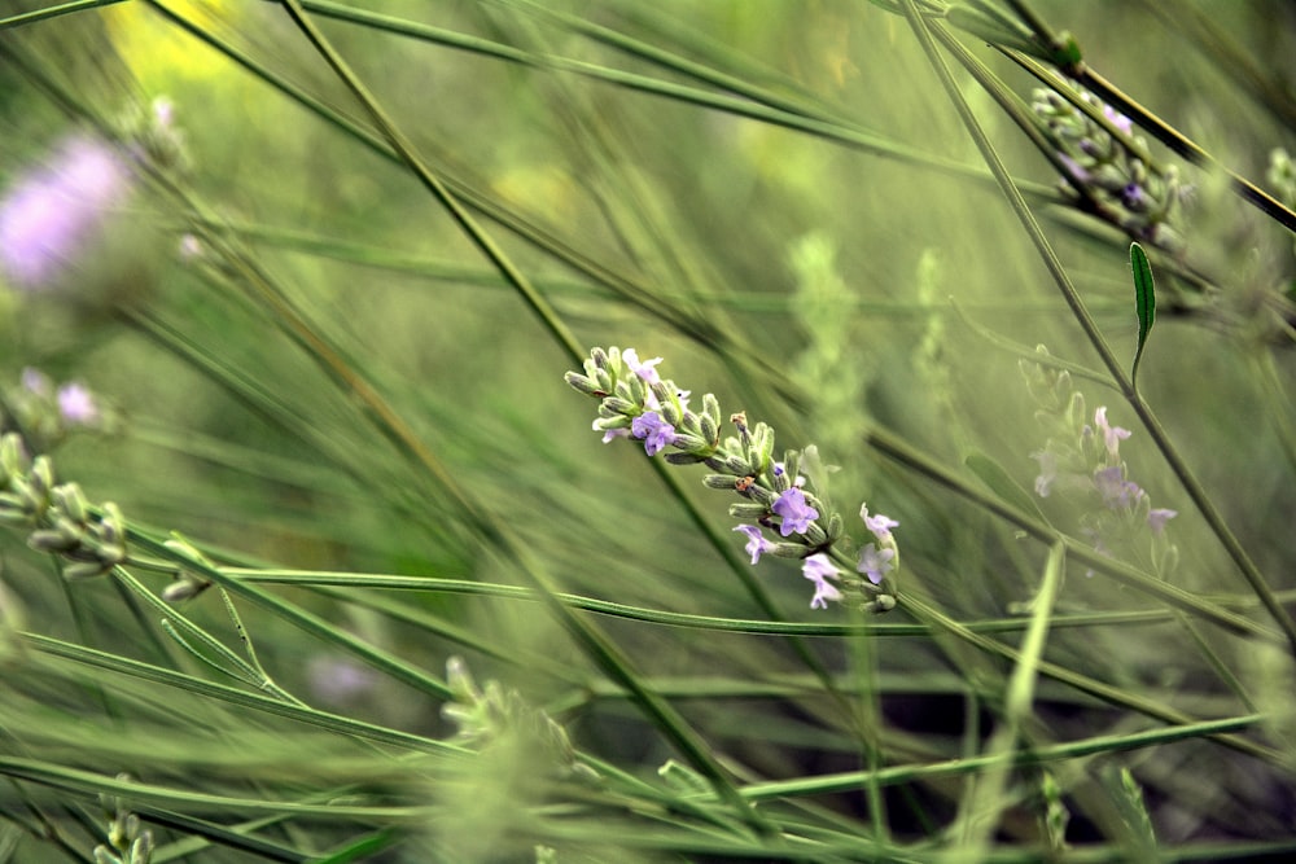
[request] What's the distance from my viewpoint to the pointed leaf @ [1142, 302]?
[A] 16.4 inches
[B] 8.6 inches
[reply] [B] 8.6 inches
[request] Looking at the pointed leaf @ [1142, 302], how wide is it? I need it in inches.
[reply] 0.1 inches
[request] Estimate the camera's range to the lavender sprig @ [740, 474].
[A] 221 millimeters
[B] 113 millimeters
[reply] [A] 221 millimeters
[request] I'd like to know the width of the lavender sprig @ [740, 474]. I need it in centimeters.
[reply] 1.3 centimeters
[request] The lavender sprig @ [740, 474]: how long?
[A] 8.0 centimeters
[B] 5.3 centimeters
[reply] [B] 5.3 centimeters
